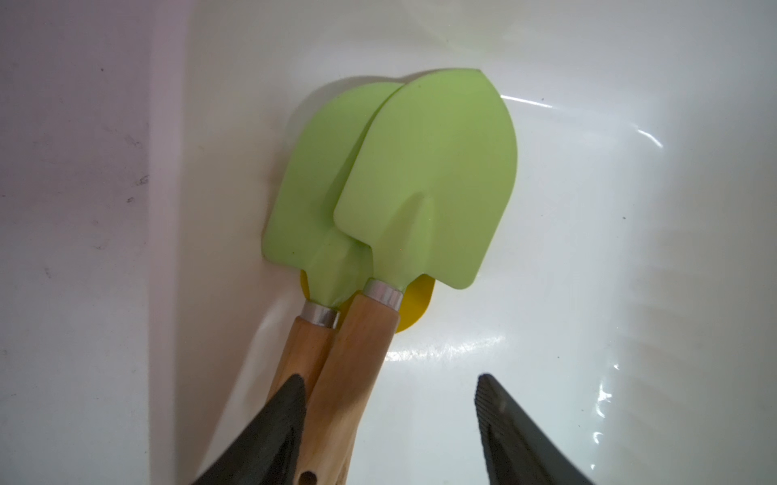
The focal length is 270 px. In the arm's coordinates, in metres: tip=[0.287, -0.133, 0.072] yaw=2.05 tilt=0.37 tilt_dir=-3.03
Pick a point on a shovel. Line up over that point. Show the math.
Shovel: pixel (427, 189)
Where the gripper would land: (383, 360)
Error right in the image ≈ 0.022 m
Error up in the image ≈ 0.068 m
Image right, in the arm's axes = (cos(yaw), sin(yaw)) = (cos(2.05), sin(2.05)) = (-0.461, 0.887)
Image up, in the arm's axes = (-sin(yaw), cos(yaw)) = (-0.887, -0.461)
Move = error right × image right + error up × image up = 0.022 × (-0.461, 0.887) + 0.068 × (-0.887, -0.461) = (-0.070, -0.012) m
Goal = tip + move = (0.287, -0.133) + (-0.070, -0.012) = (0.217, -0.145) m
Distance to move = √((-0.070)² + (-0.012)²) = 0.071 m
Lined up to begin with (within 0.02 m)? 0.071 ≥ 0.02, so no
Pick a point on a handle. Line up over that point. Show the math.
Handle: pixel (357, 354)
Where the gripper would land: (383, 360)
Error right in the image ≈ -0.012 m
Error up in the image ≈ 0.004 m
Image right, in the arm's axes = (cos(yaw), sin(yaw)) = (cos(2.05), sin(2.05)) = (-0.461, 0.887)
Image up, in the arm's axes = (-sin(yaw), cos(yaw)) = (-0.887, -0.461)
Move = error right × image right + error up × image up = -0.012 × (-0.461, 0.887) + 0.004 × (-0.887, -0.461) = (0.002, -0.012) m
Goal = tip + move = (0.287, -0.133) + (0.002, -0.012) = (0.289, -0.145) m
Distance to move = √(0.002² + (-0.012)²) = 0.012 m
Lined up to begin with (within 0.02 m)? 0.012 < 0.02, so yes
